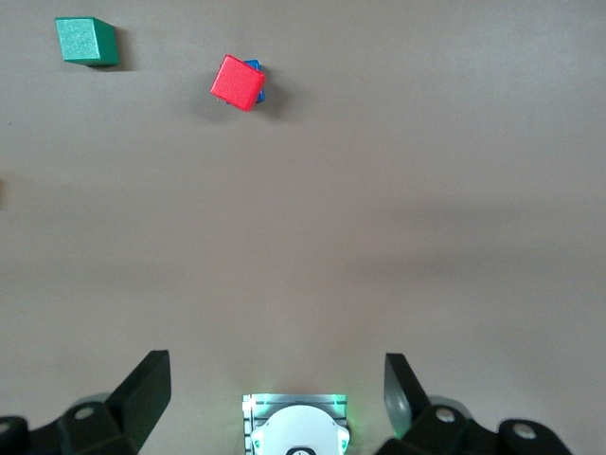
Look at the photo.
- Seen from the camera, is the motion right or left when the hand shifts sideways from where the red block at pixel (x=239, y=82) is to where the green block at pixel (x=87, y=40) is?
- left
- If something is placed just right of the red block at pixel (x=239, y=82) in the picture, is it on the side of the red block at pixel (x=239, y=82) that faces the green block at pixel (x=87, y=40)?
- no
